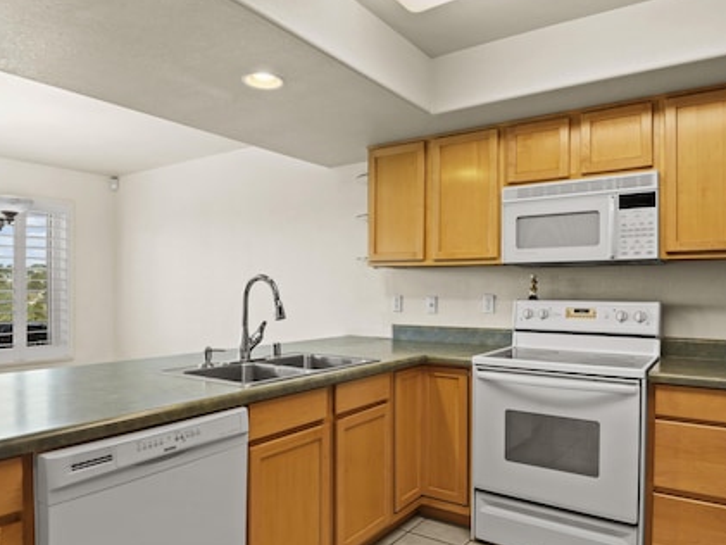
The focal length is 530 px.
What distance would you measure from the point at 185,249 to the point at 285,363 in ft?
8.51

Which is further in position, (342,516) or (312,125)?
(312,125)

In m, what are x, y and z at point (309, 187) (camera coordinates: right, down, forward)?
(-0.39, -0.64, 4.02)

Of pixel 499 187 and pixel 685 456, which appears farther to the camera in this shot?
pixel 499 187

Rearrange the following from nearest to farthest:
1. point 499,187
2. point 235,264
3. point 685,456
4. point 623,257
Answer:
point 685,456, point 623,257, point 499,187, point 235,264

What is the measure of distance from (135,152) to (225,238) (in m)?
1.05

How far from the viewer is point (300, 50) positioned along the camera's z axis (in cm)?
207

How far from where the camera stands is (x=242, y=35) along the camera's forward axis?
6.43 ft

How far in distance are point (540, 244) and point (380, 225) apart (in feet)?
3.42

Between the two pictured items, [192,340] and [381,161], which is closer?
[381,161]

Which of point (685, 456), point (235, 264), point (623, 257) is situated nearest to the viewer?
point (685, 456)

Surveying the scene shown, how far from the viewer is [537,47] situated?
242cm

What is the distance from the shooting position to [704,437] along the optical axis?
2007mm

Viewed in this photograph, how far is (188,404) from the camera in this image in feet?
5.27

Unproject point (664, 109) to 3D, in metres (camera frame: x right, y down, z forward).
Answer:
(1.39, -0.75, 2.37)

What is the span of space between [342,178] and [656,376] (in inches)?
97.1

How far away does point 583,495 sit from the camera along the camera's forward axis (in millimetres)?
2206

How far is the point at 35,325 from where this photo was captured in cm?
502

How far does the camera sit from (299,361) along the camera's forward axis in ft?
9.11

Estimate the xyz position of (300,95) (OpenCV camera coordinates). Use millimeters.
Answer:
(-285, -825, 2520)

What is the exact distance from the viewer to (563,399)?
2269 mm

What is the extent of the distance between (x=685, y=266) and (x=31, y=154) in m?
5.04

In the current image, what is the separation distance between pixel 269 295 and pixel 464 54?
7.78 ft
